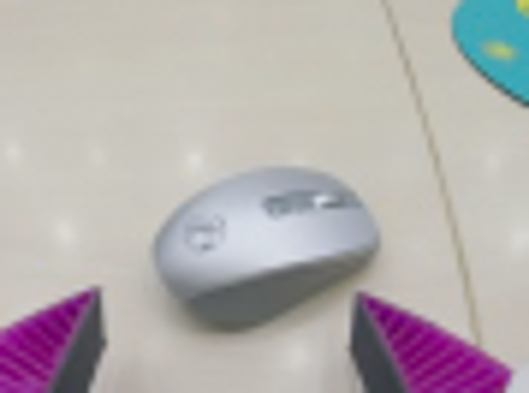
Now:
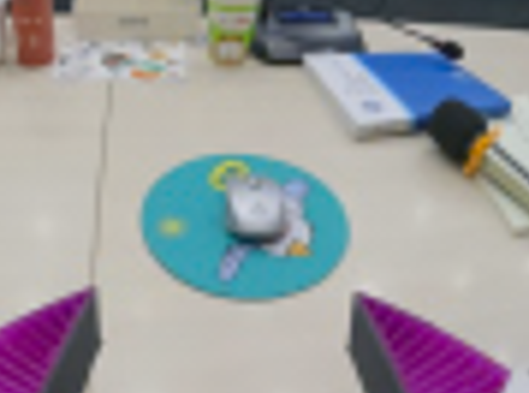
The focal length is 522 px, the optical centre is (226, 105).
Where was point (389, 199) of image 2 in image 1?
out of view
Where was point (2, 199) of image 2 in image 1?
[254, 21]
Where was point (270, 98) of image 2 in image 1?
out of view
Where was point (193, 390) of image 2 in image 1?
out of view
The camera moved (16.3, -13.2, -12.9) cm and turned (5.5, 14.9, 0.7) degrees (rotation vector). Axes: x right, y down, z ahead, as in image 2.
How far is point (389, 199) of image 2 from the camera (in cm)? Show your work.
Same point in image 1: out of view, so can't triangulate
Depth ≈ 58.8 cm
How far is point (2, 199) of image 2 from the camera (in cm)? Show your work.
Same point in image 1: (254, 21)
Lens distortion: too large to triangulate
Depth ≈ 53.7 cm
